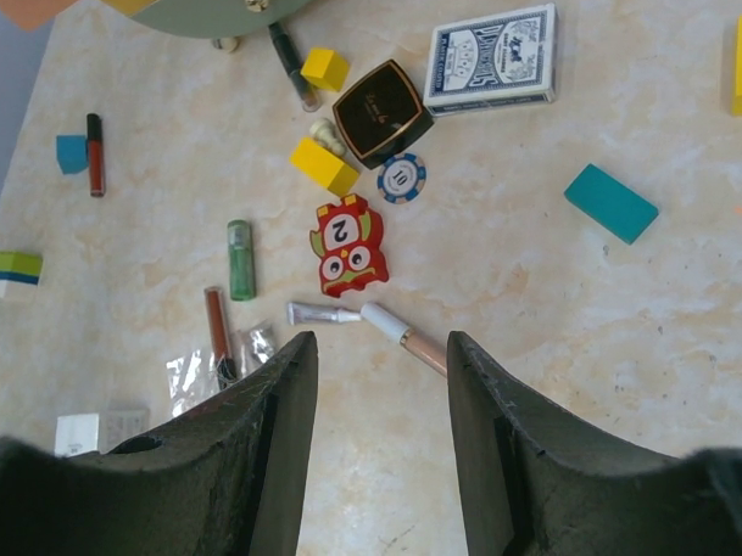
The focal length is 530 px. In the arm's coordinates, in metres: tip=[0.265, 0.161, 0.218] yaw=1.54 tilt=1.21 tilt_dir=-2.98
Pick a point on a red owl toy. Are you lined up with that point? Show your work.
Red owl toy: at (347, 236)
Where the gripper would land if lowered vertically: (539, 388)
Error right in the image: about -0.125 m
Error up in the image: about 0.111 m
Image right, in the arm's axes = (cos(yaw), sin(yaw)) = (cos(1.54), sin(1.54)) = (0.031, 1.000)
Image up, in the arm's axes = (-sin(yaw), cos(yaw)) = (-1.000, 0.031)
Move = error right * image right + error up * image up = -0.125 * (0.031, 1.000) + 0.111 * (-1.000, 0.031) = (-0.115, -0.122) m
Goal = tip + move = (0.265, 0.161) + (-0.115, -0.122) = (0.150, 0.039) m
Length of the move = sqrt((-0.115)^2 + (-0.122)^2) = 0.168 m
Lined up (within 0.02 m)? 0.168 >= 0.02, so no
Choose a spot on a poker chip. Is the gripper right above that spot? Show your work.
Poker chip: at (401, 178)
Where the gripper would land if lowered vertically: (539, 388)
Error right in the image: about -0.088 m
Error up in the image: about 0.156 m
Image right, in the arm's axes = (cos(yaw), sin(yaw)) = (cos(1.54), sin(1.54)) = (0.031, 1.000)
Image up, in the arm's axes = (-sin(yaw), cos(yaw)) = (-1.000, 0.031)
Move = error right * image right + error up * image up = -0.088 * (0.031, 1.000) + 0.156 * (-1.000, 0.031) = (-0.159, -0.083) m
Goal = tip + move = (0.265, 0.161) + (-0.159, -0.083) = (0.106, 0.078) m
Length of the move = sqrt((-0.159)^2 + (-0.083)^2) = 0.179 m
Lined up (within 0.02 m)? 0.179 >= 0.02, so no
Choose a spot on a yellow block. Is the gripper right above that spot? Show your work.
Yellow block: at (318, 163)
Where the gripper would land if lowered vertically: (539, 388)
Error right in the image: about -0.148 m
Error up in the image: about 0.173 m
Image right, in the arm's axes = (cos(yaw), sin(yaw)) = (cos(1.54), sin(1.54)) = (0.031, 1.000)
Image up, in the arm's axes = (-sin(yaw), cos(yaw)) = (-1.000, 0.031)
Move = error right * image right + error up * image up = -0.148 * (0.031, 1.000) + 0.173 * (-1.000, 0.031) = (-0.178, -0.143) m
Goal = tip + move = (0.265, 0.161) + (-0.178, -0.143) = (0.087, 0.018) m
Length of the move = sqrt((-0.178)^2 + (-0.143)^2) = 0.228 m
Lined up (within 0.02 m)? 0.228 >= 0.02, so no
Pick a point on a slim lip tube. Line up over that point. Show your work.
Slim lip tube: at (375, 315)
Where the gripper would land if lowered vertically: (539, 388)
Error right in the image: about -0.107 m
Error up in the image: about 0.053 m
Image right, in the arm's axes = (cos(yaw), sin(yaw)) = (cos(1.54), sin(1.54)) = (0.031, 1.000)
Image up, in the arm's axes = (-sin(yaw), cos(yaw)) = (-1.000, 0.031)
Move = error right * image right + error up * image up = -0.107 * (0.031, 1.000) + 0.053 * (-1.000, 0.031) = (-0.056, -0.105) m
Goal = tip + move = (0.265, 0.161) + (-0.056, -0.105) = (0.209, 0.056) m
Length of the move = sqrt((-0.056)^2 + (-0.105)^2) = 0.119 m
Lined up to begin with (within 0.02 m)? 0.119 >= 0.02, so no
